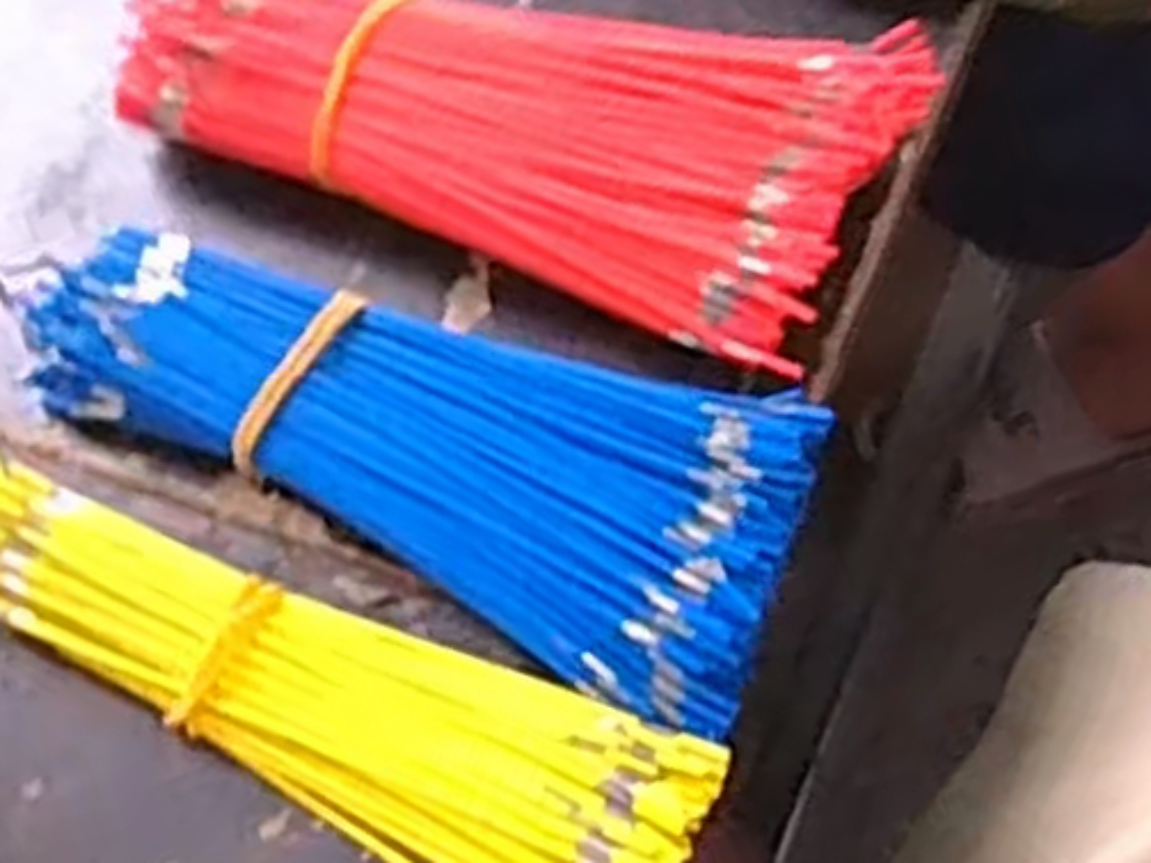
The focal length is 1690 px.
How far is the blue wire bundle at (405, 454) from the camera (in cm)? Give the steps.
Edge pixels: (21, 319), (784, 574)
Physical size ≈ 23.8 cm
Apparent size = √((784 - 21)² + (574 - 319)²) = 804 px
Distance from the camera = focal length · physical size / apparent size = 1690 · 23.8 / 804 = 50.0 cm
